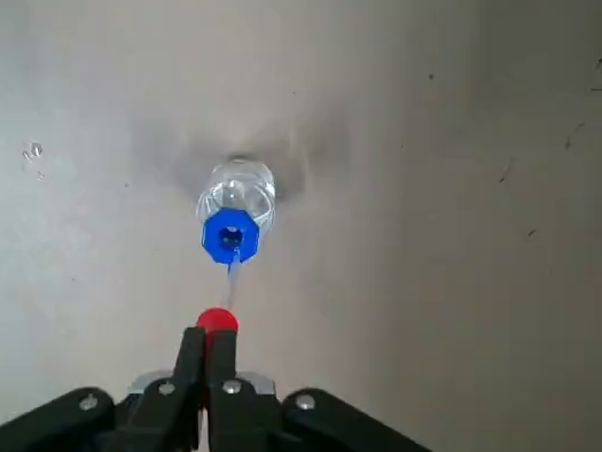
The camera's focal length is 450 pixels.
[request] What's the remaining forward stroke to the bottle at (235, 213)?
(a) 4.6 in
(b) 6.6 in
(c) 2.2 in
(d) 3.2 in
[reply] a
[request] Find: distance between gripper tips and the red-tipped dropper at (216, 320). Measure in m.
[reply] 0.011 m.
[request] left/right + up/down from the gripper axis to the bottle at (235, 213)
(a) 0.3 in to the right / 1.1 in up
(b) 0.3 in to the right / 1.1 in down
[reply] a
